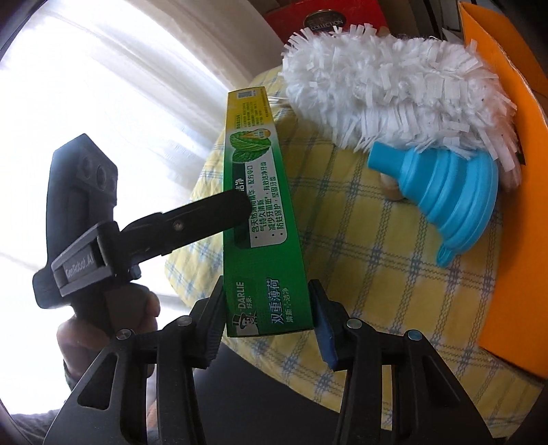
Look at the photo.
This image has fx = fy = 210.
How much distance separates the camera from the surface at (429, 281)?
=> 9.7 cm
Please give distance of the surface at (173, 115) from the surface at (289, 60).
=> 29.9 cm
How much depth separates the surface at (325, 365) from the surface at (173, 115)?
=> 24.2 cm
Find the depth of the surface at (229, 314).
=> 9.3 cm
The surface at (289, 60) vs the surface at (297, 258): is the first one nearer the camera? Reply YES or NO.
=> NO
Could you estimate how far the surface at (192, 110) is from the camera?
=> 36.8 cm
